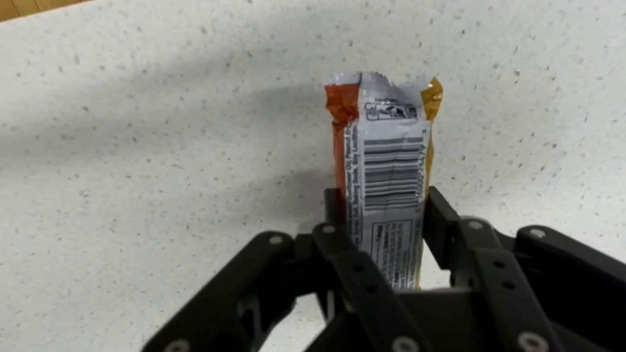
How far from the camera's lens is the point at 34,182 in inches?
8.36

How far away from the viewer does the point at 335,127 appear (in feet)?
0.494

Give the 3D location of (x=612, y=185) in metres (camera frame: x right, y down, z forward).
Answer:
(0.178, 0.008, 0.215)

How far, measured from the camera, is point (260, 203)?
0.720 feet

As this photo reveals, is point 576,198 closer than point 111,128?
No

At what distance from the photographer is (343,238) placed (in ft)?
0.391

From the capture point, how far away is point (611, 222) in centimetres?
22.8

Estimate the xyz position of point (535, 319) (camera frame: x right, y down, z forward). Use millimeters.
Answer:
(46, 31, 75)

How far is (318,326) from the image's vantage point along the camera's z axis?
27.0cm

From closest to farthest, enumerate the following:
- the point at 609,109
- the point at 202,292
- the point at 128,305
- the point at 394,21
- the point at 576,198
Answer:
the point at 202,292 < the point at 394,21 < the point at 609,109 < the point at 576,198 < the point at 128,305

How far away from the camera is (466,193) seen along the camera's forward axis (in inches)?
8.55

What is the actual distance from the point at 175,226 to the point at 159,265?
0.036m

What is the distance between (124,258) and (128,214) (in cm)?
3.7

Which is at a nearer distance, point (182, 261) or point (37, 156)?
point (37, 156)

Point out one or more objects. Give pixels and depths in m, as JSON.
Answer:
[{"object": "wrapped bar", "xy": [391, 127], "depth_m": 0.137}]

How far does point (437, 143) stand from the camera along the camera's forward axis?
0.201m

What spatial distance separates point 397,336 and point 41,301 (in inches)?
11.42

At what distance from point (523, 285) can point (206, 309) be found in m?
0.077
